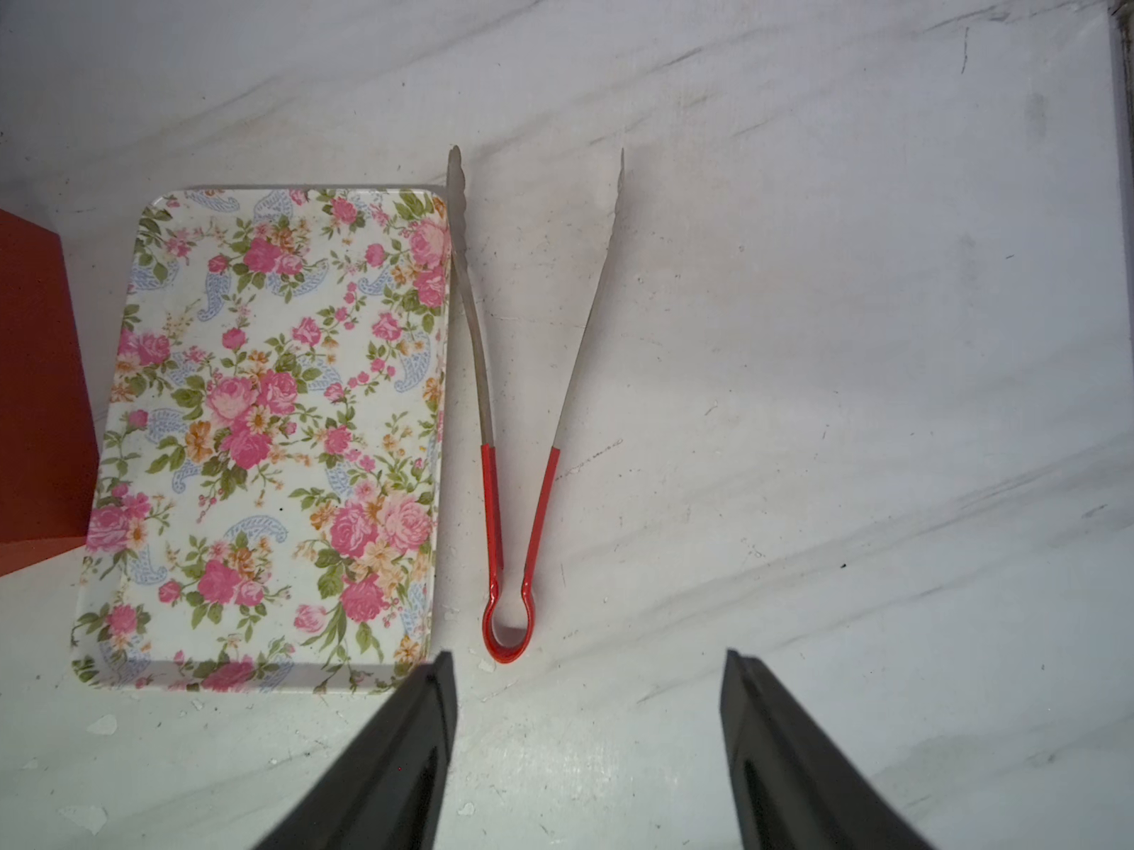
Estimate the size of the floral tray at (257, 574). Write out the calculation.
Actual size ≈ 30.1 cm
Edges: (248, 689), (275, 189)
Size in the image = √((275 − 248)² + (689 − 189)²) = 501 px
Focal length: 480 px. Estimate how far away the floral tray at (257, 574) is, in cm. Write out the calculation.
Depth = focal length × actual size / size in the image = 480 × 30.1 / 501 = 28.8 cm
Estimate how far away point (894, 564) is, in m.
0.30
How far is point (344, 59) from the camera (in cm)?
36.2
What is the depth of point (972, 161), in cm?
33.9
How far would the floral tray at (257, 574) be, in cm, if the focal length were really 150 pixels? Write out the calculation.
Depth = focal length × actual size / size in the image = 150 × 30.1 / 501 = 9.0 cm
